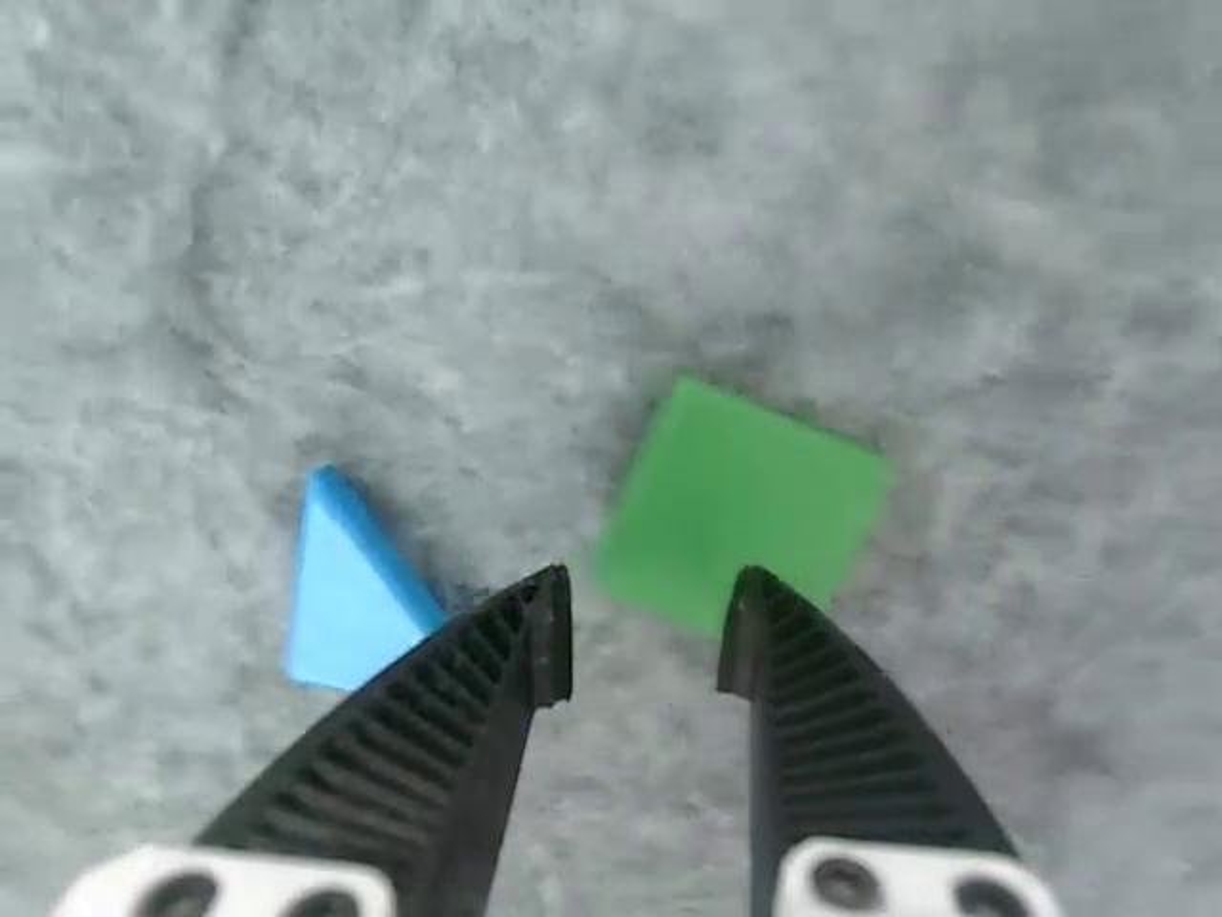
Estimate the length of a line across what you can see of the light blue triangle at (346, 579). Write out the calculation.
Physical span ≈ 2.2 cm
Opposite edges: (294, 574), (437, 589)
Apparent span = √((437 − 294)² + (589 − 574)²) = 144 px
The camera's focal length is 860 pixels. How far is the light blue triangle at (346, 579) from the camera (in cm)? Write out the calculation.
Depth = focal length × physical span ÷ apparent span = 860 × 2.2 ÷ 144 = 13.1 cm
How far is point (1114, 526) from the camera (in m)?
0.14
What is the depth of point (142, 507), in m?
0.14
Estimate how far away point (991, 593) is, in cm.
14.6
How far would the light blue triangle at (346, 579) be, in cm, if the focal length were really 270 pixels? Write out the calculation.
Depth = focal length × physical span ÷ apparent span = 270 × 2.2 ÷ 144 = 4.1 cm
